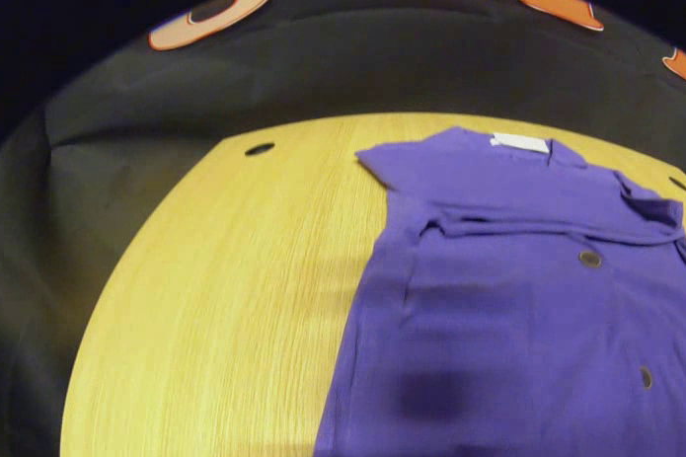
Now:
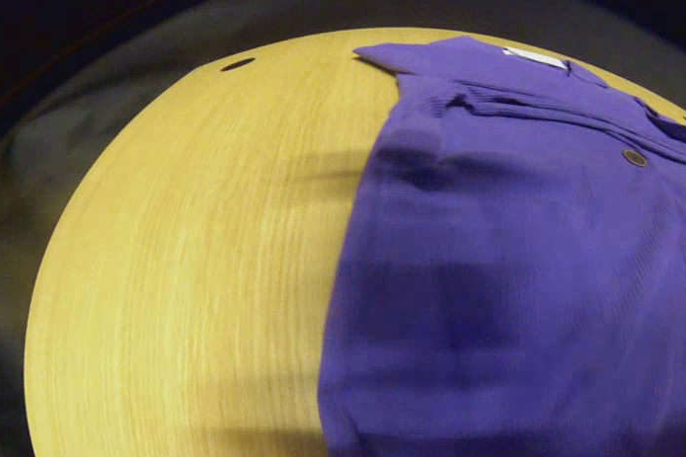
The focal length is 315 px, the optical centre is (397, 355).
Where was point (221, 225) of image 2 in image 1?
[246, 334]
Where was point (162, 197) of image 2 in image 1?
[198, 301]
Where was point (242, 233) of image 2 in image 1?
[262, 342]
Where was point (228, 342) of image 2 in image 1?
[249, 420]
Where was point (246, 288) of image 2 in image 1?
[264, 383]
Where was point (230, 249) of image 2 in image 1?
[253, 353]
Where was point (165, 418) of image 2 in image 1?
out of view
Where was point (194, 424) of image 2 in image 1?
out of view
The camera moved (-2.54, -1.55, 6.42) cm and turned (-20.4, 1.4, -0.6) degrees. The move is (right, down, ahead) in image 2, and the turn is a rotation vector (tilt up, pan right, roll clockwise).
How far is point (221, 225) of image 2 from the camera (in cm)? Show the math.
In image 1: (246, 334)
Lens distortion: too large to triangulate
Estimated depth ≈ 15.6 cm
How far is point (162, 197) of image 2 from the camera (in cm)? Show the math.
In image 1: (198, 301)
Lens distortion: too large to triangulate
Estimated depth ≈ 16.3 cm
